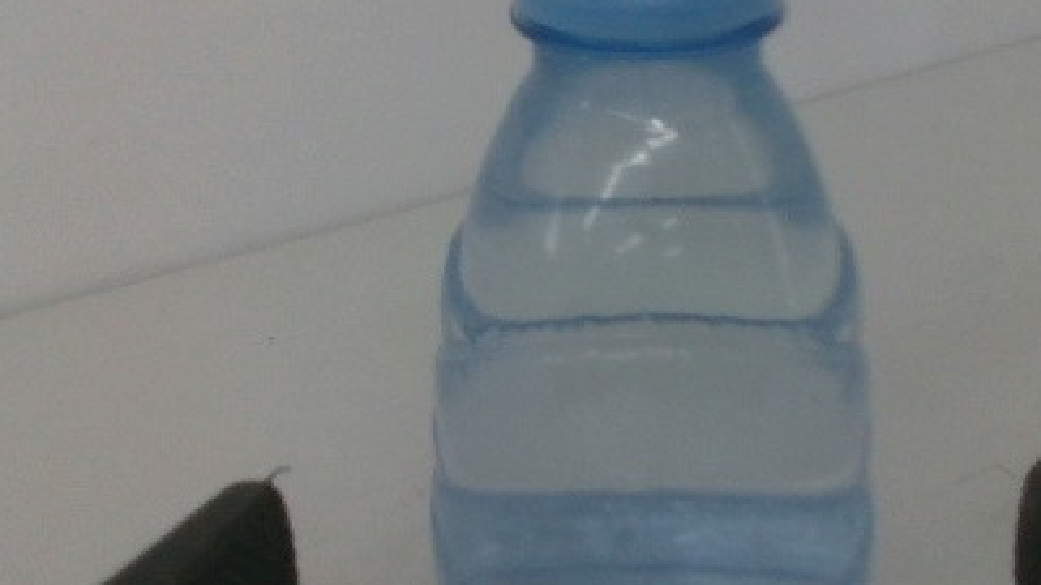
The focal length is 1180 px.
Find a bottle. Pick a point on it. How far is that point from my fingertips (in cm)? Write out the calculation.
Where the fingertips would meet: at (653, 563), depth: about 11.9 cm
Bottle: at (656, 526), depth: about 28.4 cm
Ahead = object depth - fingertip depth = 28.4 - 11.9 = 16.5 cm
Right of the fingertips: about 0.6 cm
Down from the fingertips: about 3.4 cm
Distance = sqrt(ahead^2 + right^2 + down^2) = sqrt(16.5^2 + 0.6^2 + 3.4^2) = 16.9 cm
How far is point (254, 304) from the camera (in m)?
0.373
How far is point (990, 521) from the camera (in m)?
0.284
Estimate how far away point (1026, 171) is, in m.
0.448
